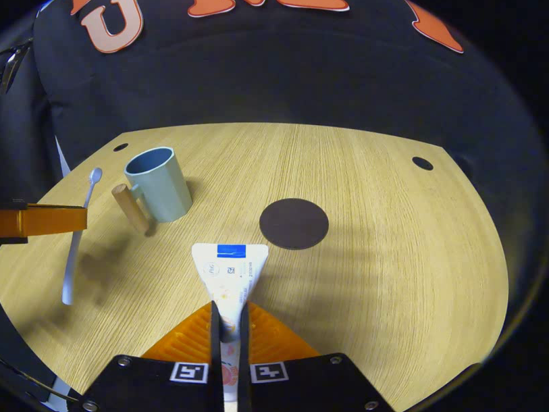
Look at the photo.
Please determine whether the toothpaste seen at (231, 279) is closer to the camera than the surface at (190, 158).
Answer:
yes
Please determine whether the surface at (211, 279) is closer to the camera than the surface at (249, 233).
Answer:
yes
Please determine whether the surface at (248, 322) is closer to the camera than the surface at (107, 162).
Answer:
yes
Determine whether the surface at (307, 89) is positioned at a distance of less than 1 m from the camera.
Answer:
yes
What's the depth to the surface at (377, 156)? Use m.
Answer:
0.398 m
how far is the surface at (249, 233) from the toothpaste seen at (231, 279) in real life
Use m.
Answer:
0.118 m
